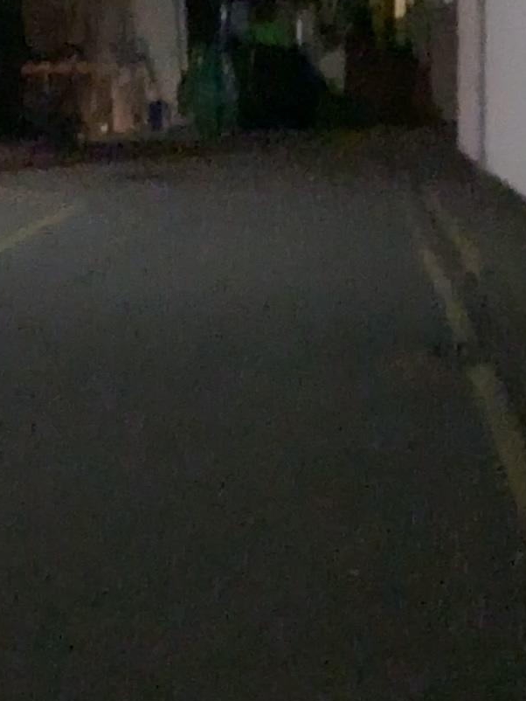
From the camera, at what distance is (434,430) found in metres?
4.88

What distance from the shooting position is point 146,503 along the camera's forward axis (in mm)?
4285

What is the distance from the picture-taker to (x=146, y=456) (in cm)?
473

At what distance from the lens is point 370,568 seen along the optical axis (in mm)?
3730
